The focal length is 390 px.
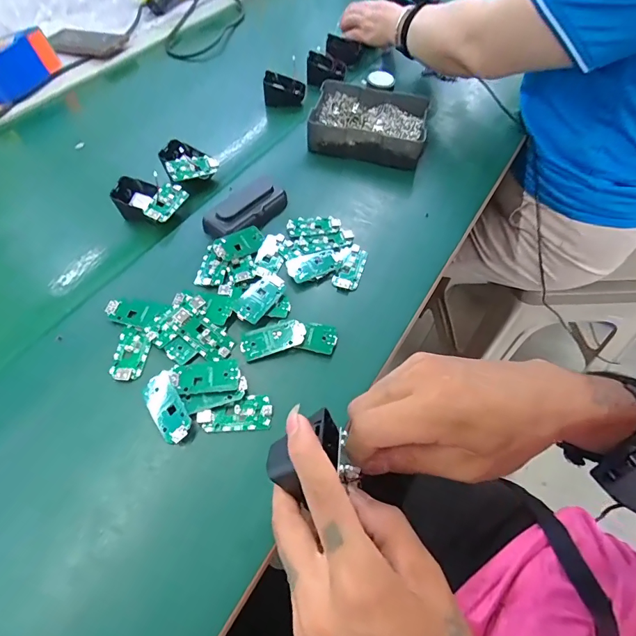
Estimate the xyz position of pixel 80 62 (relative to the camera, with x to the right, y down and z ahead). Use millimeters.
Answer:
(-446, -479, 741)

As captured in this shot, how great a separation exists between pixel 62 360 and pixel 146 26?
0.820 metres

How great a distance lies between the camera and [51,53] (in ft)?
2.265

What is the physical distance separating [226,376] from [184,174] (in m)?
0.295

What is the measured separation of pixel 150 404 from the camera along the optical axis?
35.1cm

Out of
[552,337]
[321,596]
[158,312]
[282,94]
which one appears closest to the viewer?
[321,596]

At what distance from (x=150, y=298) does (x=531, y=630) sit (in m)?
0.464

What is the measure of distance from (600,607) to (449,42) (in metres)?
0.780

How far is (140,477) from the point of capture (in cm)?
32.8

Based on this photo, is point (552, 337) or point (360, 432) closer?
point (360, 432)

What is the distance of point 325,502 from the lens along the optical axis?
7.33 inches

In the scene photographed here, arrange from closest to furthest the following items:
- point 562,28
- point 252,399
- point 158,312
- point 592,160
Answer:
point 252,399 → point 158,312 → point 562,28 → point 592,160

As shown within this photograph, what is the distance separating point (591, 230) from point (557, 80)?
246 millimetres

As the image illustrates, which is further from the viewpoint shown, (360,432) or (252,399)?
(252,399)

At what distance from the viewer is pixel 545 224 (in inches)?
25.92

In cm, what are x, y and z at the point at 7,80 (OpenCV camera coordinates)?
(-50.7, -38.8, 64.5)

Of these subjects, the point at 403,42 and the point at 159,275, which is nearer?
the point at 159,275

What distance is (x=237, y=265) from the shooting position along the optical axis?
44.4 centimetres

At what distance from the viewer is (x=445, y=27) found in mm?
637

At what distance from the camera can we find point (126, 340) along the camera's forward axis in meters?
0.391

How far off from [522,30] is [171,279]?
0.586 metres

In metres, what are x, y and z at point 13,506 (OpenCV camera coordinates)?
(-0.263, 0.163, 0.342)

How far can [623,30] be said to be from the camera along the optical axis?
17.85 inches
